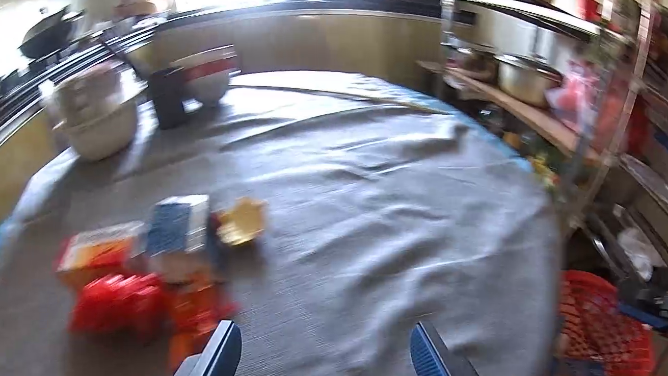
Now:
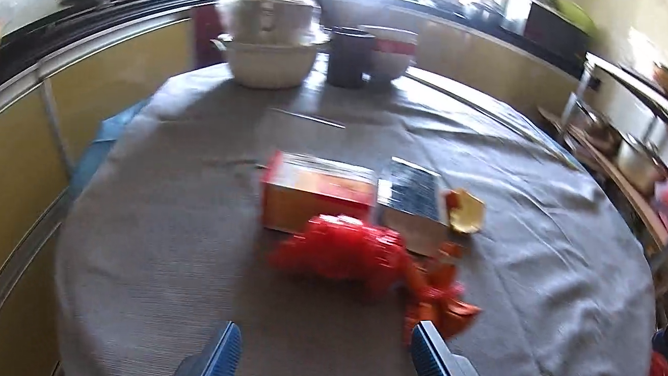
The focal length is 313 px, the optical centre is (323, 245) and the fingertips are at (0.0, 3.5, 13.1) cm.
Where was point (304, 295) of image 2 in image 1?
[106, 349]
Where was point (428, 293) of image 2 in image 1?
[189, 320]
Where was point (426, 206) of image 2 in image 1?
[176, 239]
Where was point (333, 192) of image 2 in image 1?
[99, 259]
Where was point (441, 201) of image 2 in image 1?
[198, 226]
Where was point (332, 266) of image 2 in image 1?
[102, 322]
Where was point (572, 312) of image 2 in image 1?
[402, 284]
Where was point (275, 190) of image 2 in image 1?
[64, 273]
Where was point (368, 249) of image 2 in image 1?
[118, 302]
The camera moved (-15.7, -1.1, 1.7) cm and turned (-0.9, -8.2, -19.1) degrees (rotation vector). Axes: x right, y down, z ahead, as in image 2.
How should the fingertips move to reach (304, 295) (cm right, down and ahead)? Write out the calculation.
Same point in image 1: (106, 349)
Lens distortion: too large to triangulate
Depth by eye ≈ 21.5 cm
Right of the camera = (x - centre x) × depth / focal length = (304 - 323) × 21.5 / 313 = -1.3 cm
Down from the camera = (y - centre y) × depth / focal length = (295 - 245) × 21.5 / 313 = 3.4 cm
From the fingertips = (right, down, depth) - fingertips = (-1.3, 3.4, 21.5) - (0.0, 3.5, 13.1) = (-1.3, -0.1, 8.4) cm
Would the fingertips close on that exact spot? no
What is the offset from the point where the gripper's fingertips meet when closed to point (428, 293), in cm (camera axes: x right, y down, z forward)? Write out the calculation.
Same point in image 1: (189, 320)
Lens distortion: too large to triangulate
Depth by eye ≈ 20.2 cm
Right of the camera ≈ 7.1 cm
Down from the camera ≈ 3.2 cm
From the fingertips = (right, down, depth) - fingertips = (7.1, 3.2, 20.2) - (0.0, 3.5, 13.1) = (7.1, -0.3, 7.1) cm
Would the fingertips close on that exact spot? no
